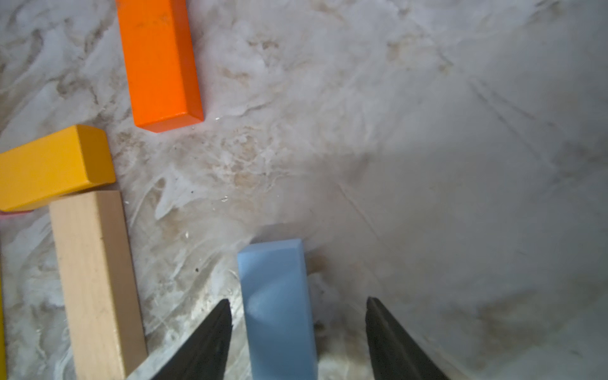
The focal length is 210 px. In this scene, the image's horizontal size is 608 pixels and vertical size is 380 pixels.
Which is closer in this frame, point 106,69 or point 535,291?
point 535,291

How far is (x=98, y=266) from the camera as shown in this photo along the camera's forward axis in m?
0.11

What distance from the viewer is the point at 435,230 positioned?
0.10 metres

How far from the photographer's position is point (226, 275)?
0.367 feet

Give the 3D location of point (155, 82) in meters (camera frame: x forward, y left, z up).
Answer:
(0.101, 0.068, 0.047)

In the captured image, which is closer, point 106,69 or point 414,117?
point 414,117

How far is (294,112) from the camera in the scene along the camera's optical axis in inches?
4.15

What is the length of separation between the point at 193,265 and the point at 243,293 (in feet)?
0.13

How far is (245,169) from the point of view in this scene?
4.31 inches

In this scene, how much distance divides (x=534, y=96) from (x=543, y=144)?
0.064 ft

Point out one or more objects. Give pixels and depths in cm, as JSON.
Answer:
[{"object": "light blue block", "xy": [274, 289], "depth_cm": 9.1}]

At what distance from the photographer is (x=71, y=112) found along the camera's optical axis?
0.409ft

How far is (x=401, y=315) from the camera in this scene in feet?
0.33

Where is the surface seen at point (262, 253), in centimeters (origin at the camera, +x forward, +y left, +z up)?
(9.3, 1.6, -2.6)

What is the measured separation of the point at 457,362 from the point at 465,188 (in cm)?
7.3

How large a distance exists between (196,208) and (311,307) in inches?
3.00

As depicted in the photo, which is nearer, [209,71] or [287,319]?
[287,319]

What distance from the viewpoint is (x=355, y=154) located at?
3.99 inches
